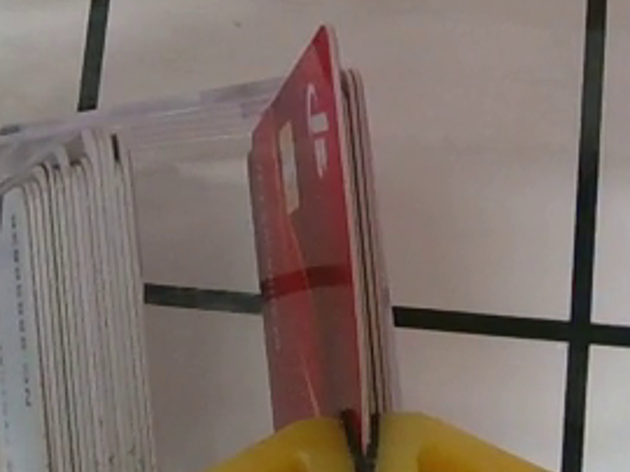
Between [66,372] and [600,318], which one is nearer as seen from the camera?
[66,372]

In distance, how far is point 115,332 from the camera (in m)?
0.13

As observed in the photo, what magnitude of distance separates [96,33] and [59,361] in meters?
0.08

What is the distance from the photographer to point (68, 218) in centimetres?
12.7

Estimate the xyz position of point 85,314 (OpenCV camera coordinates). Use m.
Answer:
(-0.031, 0.010, 0.129)

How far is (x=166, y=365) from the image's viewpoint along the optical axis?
0.600 feet

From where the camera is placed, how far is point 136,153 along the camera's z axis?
0.18m

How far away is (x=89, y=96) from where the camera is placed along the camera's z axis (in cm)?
18.6

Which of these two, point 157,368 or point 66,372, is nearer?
point 66,372

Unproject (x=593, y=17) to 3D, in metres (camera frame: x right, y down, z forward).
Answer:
(0.055, -0.043, 0.176)

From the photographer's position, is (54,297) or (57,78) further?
(57,78)

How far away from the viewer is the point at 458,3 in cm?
17.9

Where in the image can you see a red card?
[313, 239]

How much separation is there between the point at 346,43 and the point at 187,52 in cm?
3.2

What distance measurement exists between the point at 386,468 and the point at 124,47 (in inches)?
5.01

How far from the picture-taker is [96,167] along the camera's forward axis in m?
0.13

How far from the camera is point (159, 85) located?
18.4 cm

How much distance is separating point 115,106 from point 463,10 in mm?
72
